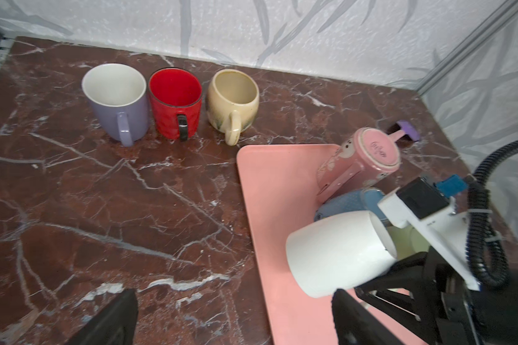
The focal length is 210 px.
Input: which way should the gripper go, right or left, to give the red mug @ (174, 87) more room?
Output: Right
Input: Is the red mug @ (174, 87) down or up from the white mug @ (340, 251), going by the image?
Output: Up
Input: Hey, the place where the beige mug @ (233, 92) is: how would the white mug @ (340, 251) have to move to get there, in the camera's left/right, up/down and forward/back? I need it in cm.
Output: 12.4cm left / 24.1cm up / 18.8cm forward
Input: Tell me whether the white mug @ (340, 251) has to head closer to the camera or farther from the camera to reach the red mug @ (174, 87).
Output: Farther
